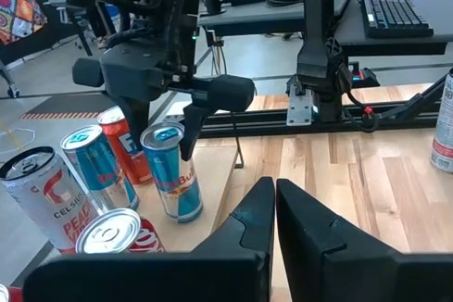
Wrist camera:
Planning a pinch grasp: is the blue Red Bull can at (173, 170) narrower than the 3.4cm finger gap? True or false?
False
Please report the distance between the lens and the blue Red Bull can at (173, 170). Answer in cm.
Approximately 35.0cm
